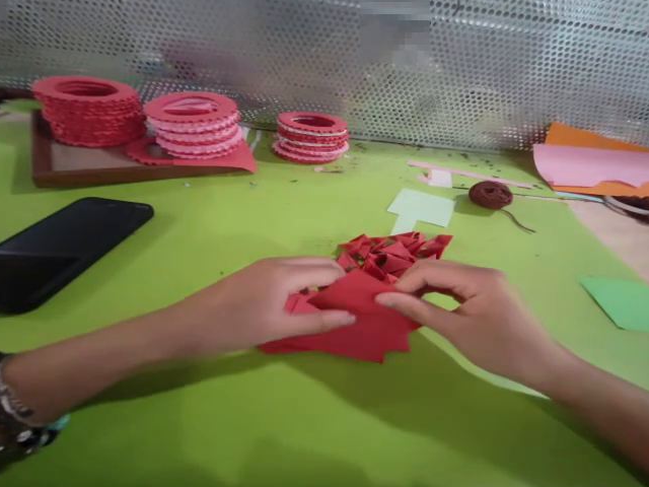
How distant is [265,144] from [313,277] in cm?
45.3

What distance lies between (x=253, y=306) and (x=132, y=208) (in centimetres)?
24.6

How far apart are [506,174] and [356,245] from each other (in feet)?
1.36

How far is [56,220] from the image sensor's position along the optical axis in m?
0.32

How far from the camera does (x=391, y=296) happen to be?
195 mm

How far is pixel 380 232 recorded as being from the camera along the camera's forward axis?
0.37 meters

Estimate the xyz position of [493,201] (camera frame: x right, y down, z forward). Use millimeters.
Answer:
(220, -72, 404)

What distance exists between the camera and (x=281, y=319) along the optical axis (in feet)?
0.62

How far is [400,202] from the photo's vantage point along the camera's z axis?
0.42 m

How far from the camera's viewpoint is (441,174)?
51.5 cm

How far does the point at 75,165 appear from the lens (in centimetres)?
40.2

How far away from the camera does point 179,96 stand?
0.44 metres

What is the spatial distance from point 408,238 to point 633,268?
0.908 feet

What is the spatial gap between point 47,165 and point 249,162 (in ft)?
0.78

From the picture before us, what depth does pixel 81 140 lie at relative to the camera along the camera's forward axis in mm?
428

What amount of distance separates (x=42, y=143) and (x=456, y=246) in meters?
0.54

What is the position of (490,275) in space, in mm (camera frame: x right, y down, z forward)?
(97, 25, 185)

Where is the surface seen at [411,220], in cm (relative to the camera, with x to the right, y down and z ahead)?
(10.9, -3.7, 39.4)
